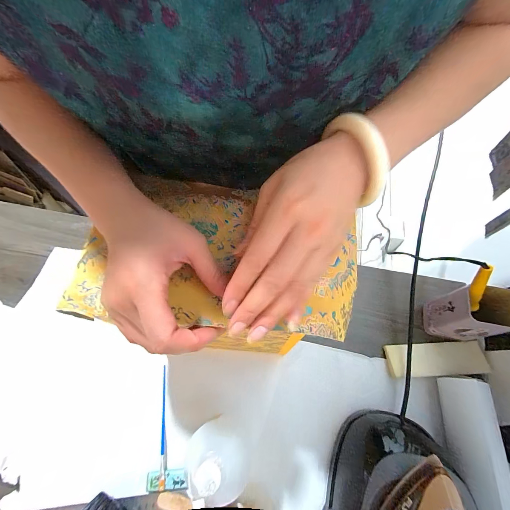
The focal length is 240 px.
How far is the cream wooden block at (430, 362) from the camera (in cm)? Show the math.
Edges: (386, 362), (486, 357)
Physical size across the view ≈ 16.4 cm
Size in the image = √((486 - 386)² + (362 - 357)²) = 100 px
Distance = focal length · physical size / size in the image = 240 · 16.4 / 100 = 39.4 cm
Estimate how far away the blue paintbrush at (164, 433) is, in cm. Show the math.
Edges: (166, 367), (161, 491)
Physical size across the view ≈ 19.5 cm
Size in the image = √((166 - 161)² + (491 - 367)²) = 124 px
Distance = focal length · physical size / size in the image = 240 · 19.5 / 124 = 37.7 cm
